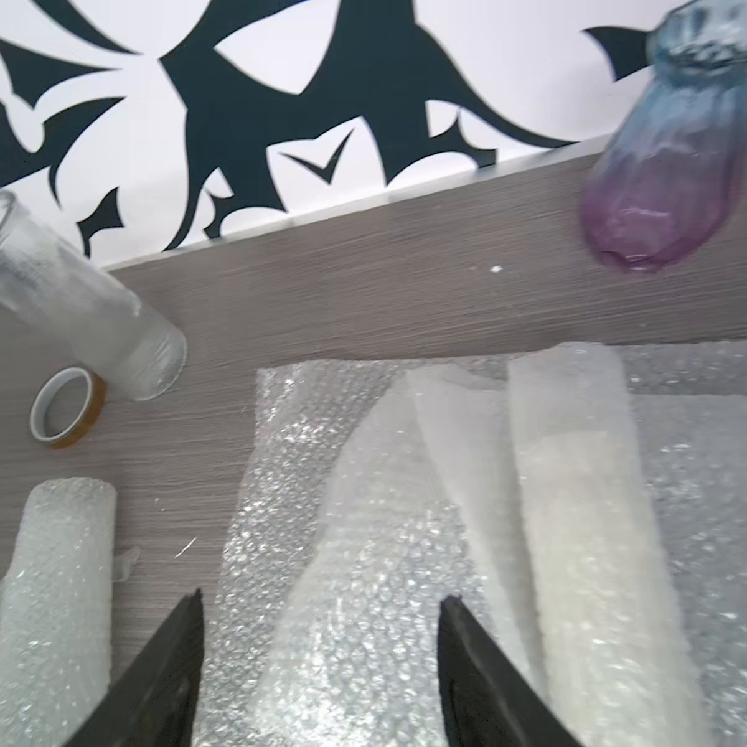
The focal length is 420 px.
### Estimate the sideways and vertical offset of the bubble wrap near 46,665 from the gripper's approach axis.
19.3cm left / 20.4cm down

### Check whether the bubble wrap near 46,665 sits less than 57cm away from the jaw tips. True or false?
true

